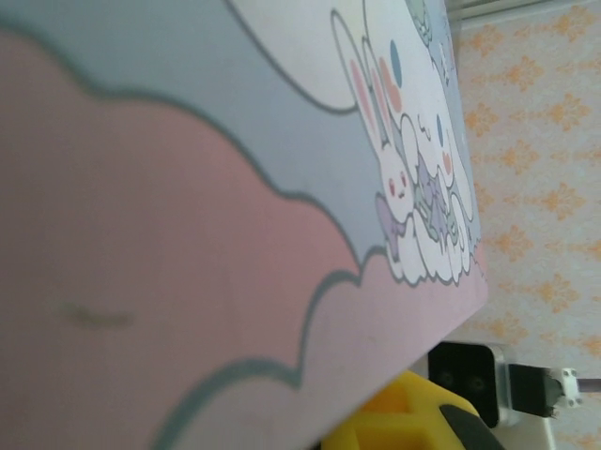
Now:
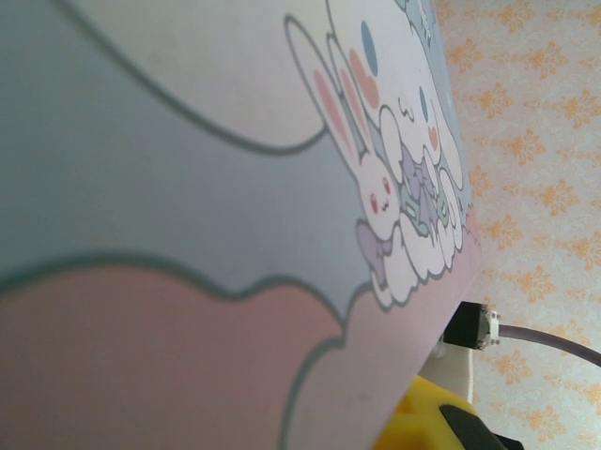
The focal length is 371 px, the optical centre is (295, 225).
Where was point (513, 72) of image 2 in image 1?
[583, 80]
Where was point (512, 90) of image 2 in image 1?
[586, 98]
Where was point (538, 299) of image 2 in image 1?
out of view
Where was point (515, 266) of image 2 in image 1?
out of view
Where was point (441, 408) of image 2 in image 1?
on the gripper
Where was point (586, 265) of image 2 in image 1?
out of view
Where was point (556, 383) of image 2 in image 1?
out of view
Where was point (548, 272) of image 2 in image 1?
out of view
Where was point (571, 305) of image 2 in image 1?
out of view
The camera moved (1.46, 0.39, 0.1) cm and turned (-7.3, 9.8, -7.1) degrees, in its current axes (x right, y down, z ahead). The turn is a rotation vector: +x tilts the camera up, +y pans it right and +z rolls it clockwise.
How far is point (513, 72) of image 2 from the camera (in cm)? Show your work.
In image 1: (583, 80)
Lens distortion: small
Corrected for the turn = (583, 80) rotated by (7.3, -9.8, 7.1) degrees = (520, 74)
Parallax in x = 520 - 513 = 7 px, too small to triangulate
Depth by eye ≈ 60.7 cm
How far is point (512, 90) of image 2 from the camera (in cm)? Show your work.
In image 1: (586, 98)
Lens distortion: small
Corrected for the turn = (586, 98) rotated by (7.3, -9.8, 7.1) degrees = (519, 92)
Parallax in x = 519 - 512 = 7 px, too small to triangulate
Depth by eye ≈ 60.7 cm
